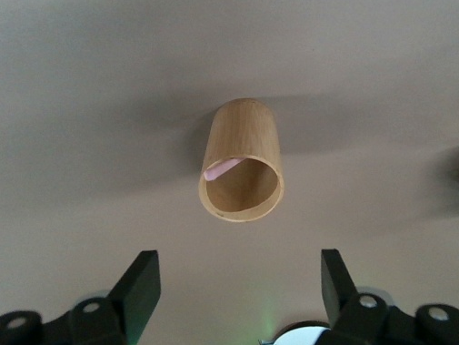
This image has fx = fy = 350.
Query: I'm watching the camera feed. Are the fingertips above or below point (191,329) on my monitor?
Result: above
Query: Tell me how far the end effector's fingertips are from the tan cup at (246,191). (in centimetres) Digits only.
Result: 23.6
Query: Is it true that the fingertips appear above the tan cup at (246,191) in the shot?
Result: no
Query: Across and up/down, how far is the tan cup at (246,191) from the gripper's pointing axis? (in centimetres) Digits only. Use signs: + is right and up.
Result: -0.6, -3.5
